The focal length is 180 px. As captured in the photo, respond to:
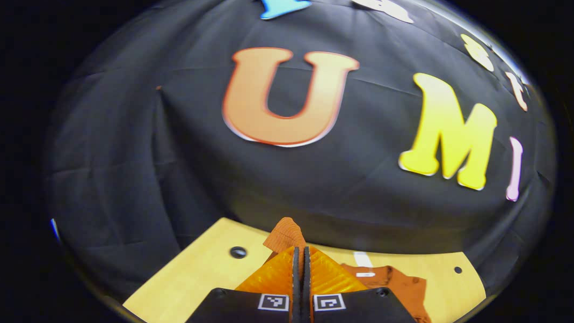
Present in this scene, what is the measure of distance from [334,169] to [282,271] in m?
0.33

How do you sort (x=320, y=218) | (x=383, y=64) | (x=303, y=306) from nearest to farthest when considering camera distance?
(x=303, y=306)
(x=383, y=64)
(x=320, y=218)

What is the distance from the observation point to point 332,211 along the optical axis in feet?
1.38

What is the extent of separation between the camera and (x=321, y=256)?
0.10 m

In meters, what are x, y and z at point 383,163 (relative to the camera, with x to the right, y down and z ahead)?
(0.224, 0.001, 0.355)

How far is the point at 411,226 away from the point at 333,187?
0.29 metres

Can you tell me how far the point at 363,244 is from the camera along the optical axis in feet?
1.38

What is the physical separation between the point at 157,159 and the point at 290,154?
444 mm

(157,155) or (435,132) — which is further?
(157,155)

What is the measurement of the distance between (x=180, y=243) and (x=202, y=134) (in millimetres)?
530

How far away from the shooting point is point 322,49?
32.7cm

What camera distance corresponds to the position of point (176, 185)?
0.50 m

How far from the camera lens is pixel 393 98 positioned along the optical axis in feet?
1.05

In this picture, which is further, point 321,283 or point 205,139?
point 205,139

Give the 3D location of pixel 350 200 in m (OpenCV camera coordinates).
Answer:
(0.159, 0.110, 0.400)

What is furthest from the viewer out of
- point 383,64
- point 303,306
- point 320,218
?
point 320,218

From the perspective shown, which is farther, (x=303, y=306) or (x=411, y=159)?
(x=411, y=159)

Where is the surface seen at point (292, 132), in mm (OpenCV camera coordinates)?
(13, -76, 386)

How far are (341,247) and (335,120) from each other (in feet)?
1.36

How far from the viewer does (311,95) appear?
0.36 meters

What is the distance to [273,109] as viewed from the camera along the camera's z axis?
382 mm

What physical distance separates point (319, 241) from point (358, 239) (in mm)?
121

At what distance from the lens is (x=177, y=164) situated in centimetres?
48.4
